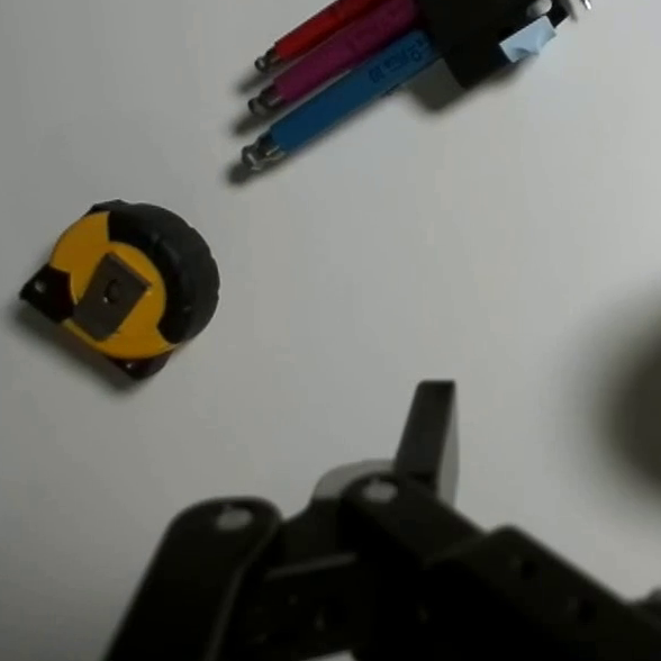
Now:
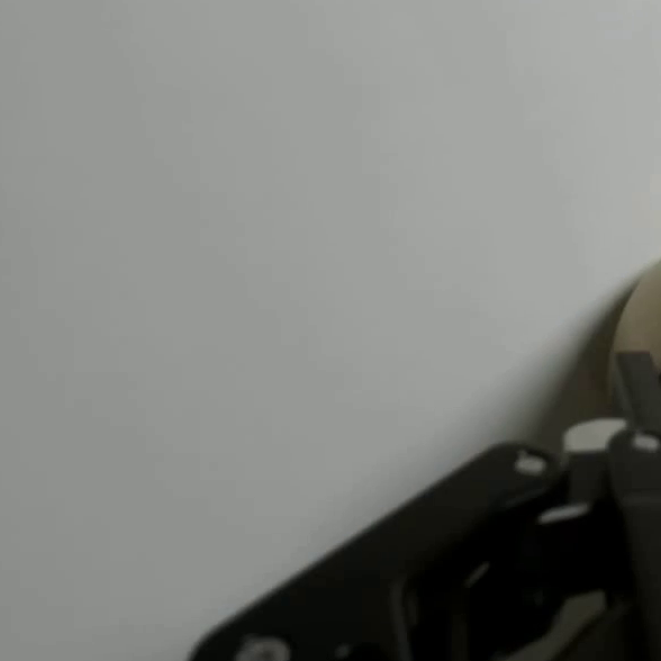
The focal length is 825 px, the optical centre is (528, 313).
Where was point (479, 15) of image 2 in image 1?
[511, 401]
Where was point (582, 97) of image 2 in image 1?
[569, 445]
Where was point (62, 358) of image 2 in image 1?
hidden
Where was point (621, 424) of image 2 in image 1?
on the gripper
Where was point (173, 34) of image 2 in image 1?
[347, 405]
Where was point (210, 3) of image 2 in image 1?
[366, 391]
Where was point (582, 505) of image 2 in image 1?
on the gripper
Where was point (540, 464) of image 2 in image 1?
on the gripper
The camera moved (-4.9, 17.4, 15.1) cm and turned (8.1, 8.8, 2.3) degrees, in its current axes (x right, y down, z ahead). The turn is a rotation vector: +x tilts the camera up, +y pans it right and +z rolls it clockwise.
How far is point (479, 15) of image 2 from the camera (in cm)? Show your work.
In image 1: (511, 401)
Lens distortion: small
Without the rotation = (511, 401) rotated by (-8.1, -8.8, -2.3) degrees = (387, 527)
Parallax in y = 527 - 15 = 512 px
Pixels from centre = 527 - 313 = 214 px
Depth = (focal length * move down - pixels from centre * move ahead) / parallax = (825 * 17.4 - 214 * 15.1) / 512 = (14355 - 3231.4) / 512 = 11123.6 / 512 = 21.7 cm
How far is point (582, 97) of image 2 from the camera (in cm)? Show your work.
In image 1: (569, 445)
Lens distortion: small
Without the rotation = (569, 445) rotated by (-8.1, -8.8, -2.3) degrees = (449, 570)
Parallax in y = 570 - 97 = 473 px
Pixels from centre = 570 - 313 = 257 px
Depth = (focal length * move down - pixels from centre * move ahead) / parallax = (825 * 17.4 - 257 * 15.1) / 473 = (14355 - 3880.7) / 473 = 10474.3 / 473 = 22.1 cm
